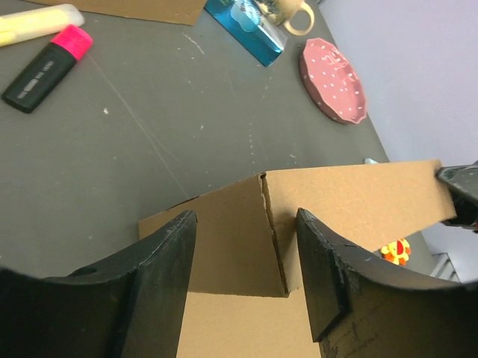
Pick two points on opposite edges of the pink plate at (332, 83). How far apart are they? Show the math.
True size ≈ 19.1 cm
Edges: (307, 41), (356, 123)
Size in pixels = √((356 − 307)² + (123 − 41)²) = 96 px
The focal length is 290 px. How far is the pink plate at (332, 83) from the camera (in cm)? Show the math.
Depth = focal length × true size ÷ size in pixels = 290 × 19.1 ÷ 96 = 57.7 cm
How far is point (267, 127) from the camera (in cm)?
44.5
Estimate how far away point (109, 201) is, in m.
0.272
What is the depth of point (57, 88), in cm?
27.7
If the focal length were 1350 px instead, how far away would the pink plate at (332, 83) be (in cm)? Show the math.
Depth = focal length × true size ÷ size in pixels = 1350 × 19.1 ÷ 96 = 268.6 cm
